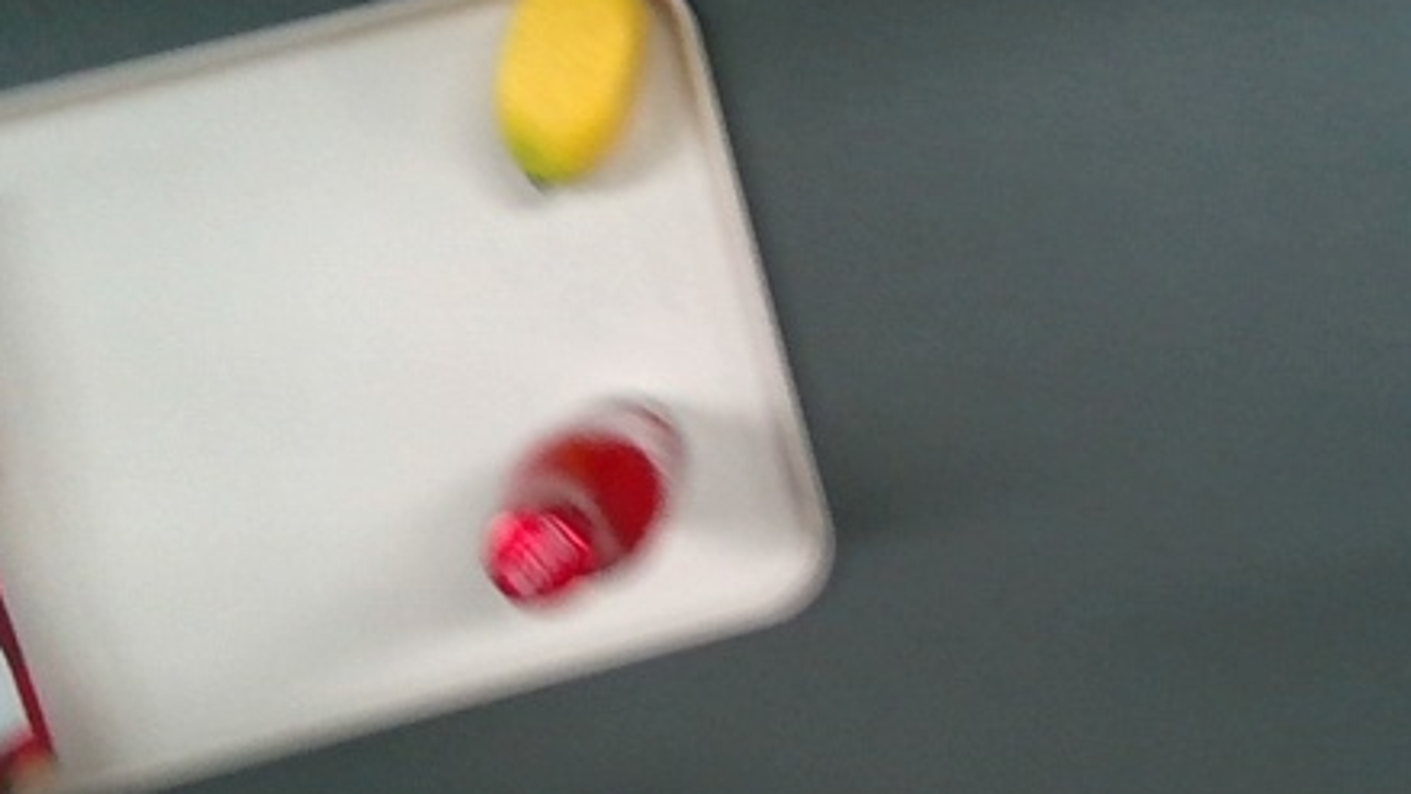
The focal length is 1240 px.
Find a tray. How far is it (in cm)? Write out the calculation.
Pixel: (278, 432)
Edges: (245, 39), (424, 716)
Apparent size = √((424 − 245)² + (716 − 39)²) = 700 px
True size ≈ 27.5 cm
Distance = focal length × true size / apparent size = 1240 × 27.5 / 700 = 48.7 cm
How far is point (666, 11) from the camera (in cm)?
48.2
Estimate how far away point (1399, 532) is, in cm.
53.8
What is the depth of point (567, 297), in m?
0.49
